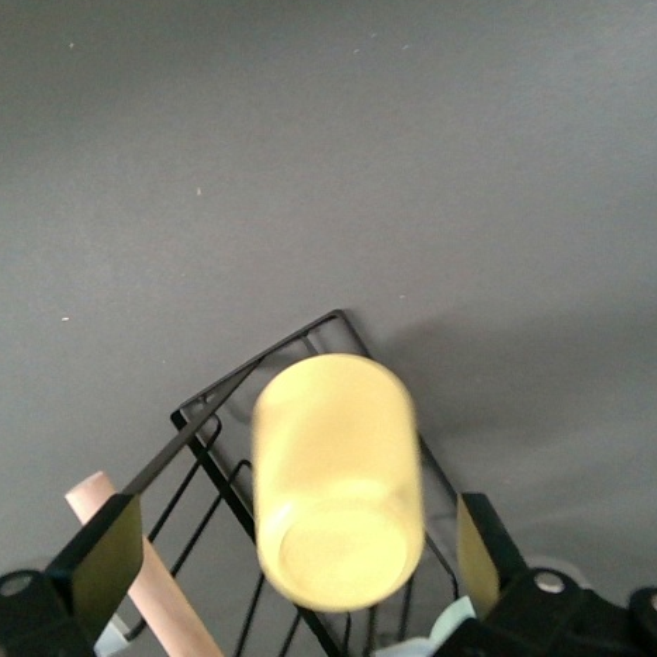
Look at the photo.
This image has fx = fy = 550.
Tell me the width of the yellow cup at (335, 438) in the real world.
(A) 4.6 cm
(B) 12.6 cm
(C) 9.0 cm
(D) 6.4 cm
(D)
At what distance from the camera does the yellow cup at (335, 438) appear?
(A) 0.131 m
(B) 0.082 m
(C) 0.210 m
(C)
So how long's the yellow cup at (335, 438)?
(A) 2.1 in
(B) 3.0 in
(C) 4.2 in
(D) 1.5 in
(C)
